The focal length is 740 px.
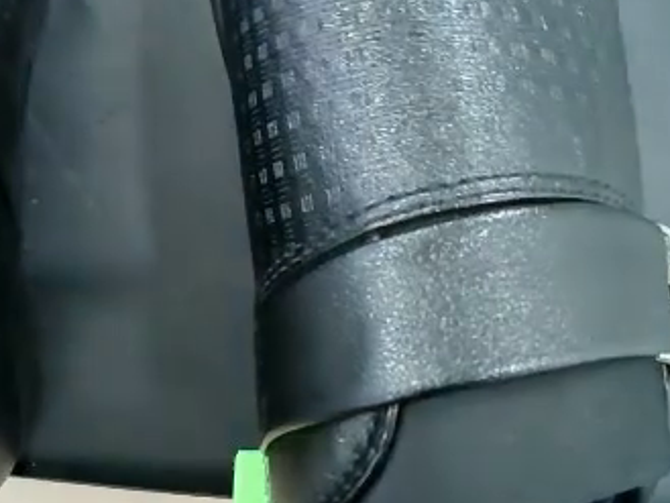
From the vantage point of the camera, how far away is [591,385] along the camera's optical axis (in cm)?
8.5

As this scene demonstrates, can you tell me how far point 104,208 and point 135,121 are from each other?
3.1cm

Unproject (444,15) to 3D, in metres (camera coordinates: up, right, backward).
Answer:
(0.032, 0.015, -0.095)

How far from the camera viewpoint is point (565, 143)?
0.307 feet

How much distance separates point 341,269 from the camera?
0.09 m

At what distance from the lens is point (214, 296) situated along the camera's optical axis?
245 millimetres

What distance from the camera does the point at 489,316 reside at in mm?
83

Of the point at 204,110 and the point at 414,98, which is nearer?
the point at 414,98

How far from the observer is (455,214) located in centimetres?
8.7

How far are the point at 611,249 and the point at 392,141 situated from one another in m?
0.03

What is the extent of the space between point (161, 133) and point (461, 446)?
0.594 ft

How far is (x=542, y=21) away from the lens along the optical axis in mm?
98

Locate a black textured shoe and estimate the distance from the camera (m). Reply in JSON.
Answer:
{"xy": [424, 108], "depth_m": 0.092}

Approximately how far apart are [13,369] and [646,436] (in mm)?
171

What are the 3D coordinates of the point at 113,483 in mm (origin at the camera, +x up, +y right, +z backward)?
(-82, -78, -243)

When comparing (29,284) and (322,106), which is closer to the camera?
(322,106)

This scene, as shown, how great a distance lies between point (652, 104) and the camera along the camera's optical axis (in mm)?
259
